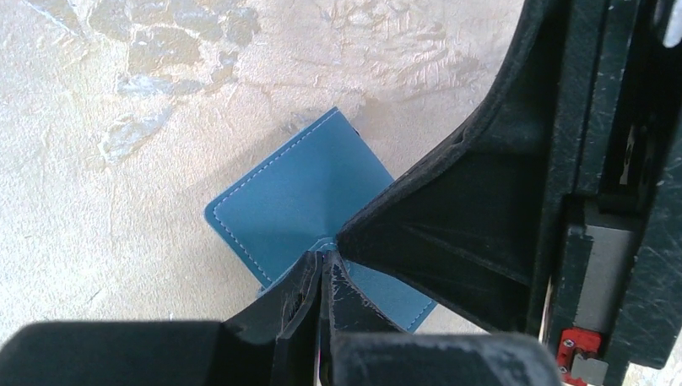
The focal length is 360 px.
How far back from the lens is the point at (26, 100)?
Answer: 135mm
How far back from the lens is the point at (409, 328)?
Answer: 168mm
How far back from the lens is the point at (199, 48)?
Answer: 159mm
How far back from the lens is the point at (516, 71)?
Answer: 76mm
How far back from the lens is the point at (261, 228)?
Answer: 145mm
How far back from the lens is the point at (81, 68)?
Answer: 142mm
